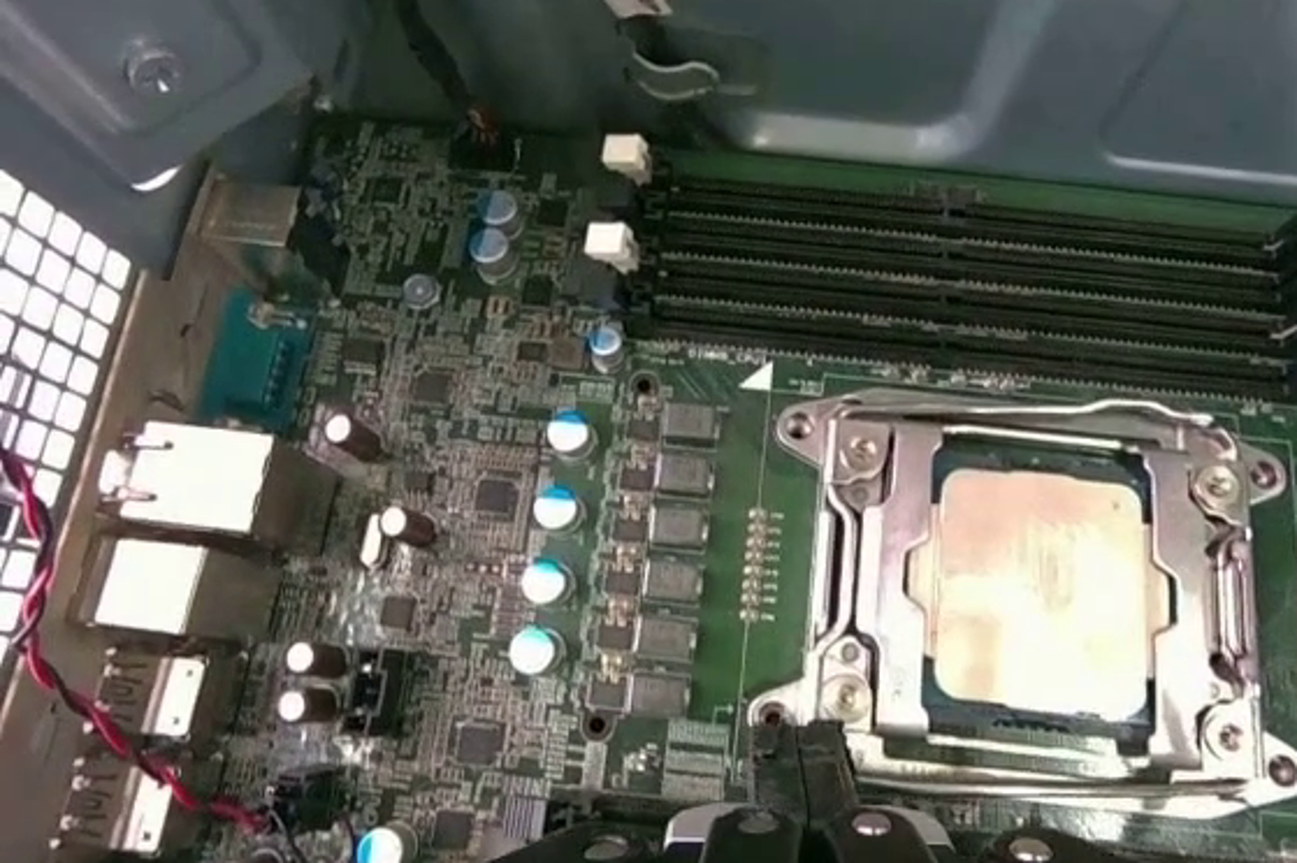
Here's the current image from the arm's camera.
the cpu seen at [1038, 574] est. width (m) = 0.044
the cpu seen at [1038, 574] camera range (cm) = 17.0
